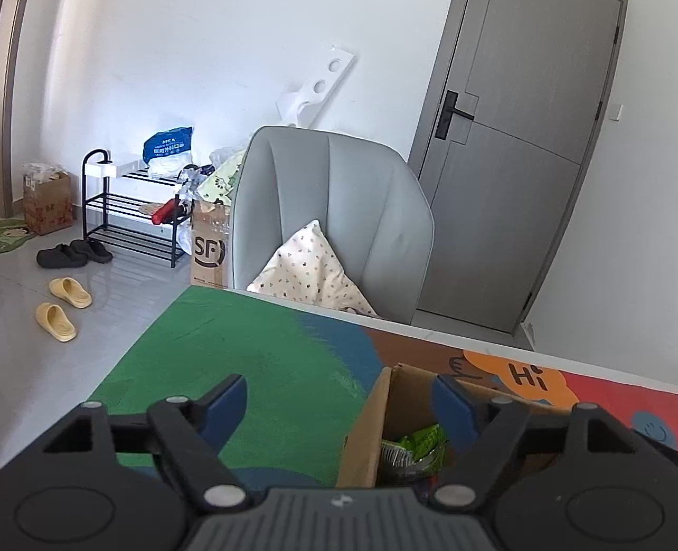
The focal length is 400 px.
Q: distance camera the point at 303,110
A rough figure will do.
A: 1.57 m
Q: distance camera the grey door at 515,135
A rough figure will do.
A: 1.62 m
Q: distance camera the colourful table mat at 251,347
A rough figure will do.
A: 0.38 m
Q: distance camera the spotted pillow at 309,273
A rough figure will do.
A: 0.78 m
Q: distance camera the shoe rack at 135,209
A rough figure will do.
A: 1.91 m
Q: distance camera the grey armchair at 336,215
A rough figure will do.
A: 0.86 m
